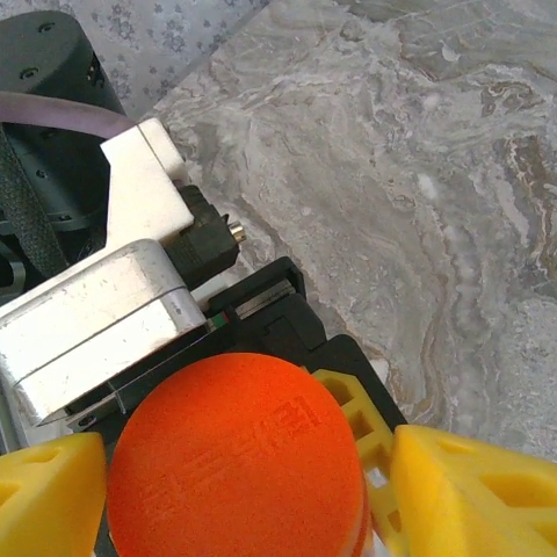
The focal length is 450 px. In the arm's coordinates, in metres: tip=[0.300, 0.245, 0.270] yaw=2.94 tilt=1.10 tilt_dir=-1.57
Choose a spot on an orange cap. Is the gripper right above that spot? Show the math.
Orange cap: pixel (234, 458)
Spot straight below the gripper: (248, 450)
Gap right in the image ~ 0.002 m
Gap up in the image ~ -0.004 m
Image right, in the arm's axes = (cos(yaw), sin(yaw)) = (cos(2.94), sin(2.94)) = (-0.980, 0.200)
Image up, in the arm's axes = (-sin(yaw), cos(yaw)) = (-0.200, -0.980)
Move = gap right * image right + gap up * image up = 0.002 * (-0.980, 0.200) + (-0.004) * (-0.200, -0.980) = (-0.001, 0.004) m
Target = tip + move = (0.300, 0.245) + (-0.001, 0.004) = (0.299, 0.249) m
Length of the move = sqrt((-0.001)**2 + 0.004**2) = 0.004 m
Lined up (within 0.02 m)? 0.004 < 0.02, so yes
